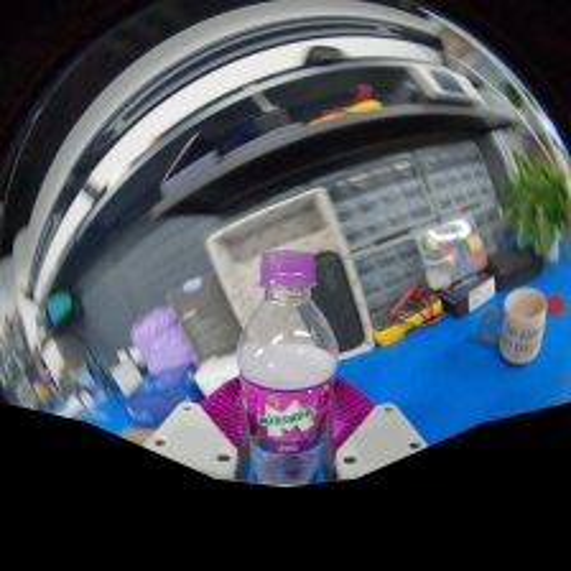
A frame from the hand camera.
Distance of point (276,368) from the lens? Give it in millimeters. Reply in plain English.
The camera sees point (276,368) at a depth of 98 mm.

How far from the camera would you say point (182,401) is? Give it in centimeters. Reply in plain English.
From the viewpoint of this photo, point (182,401) is 39.0 cm away.

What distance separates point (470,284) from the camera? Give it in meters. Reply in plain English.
The range from the camera to point (470,284) is 0.369 m.

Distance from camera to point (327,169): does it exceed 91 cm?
no

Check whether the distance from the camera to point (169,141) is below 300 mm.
no

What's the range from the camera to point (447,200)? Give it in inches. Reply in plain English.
The depth of point (447,200) is 16.6 in.

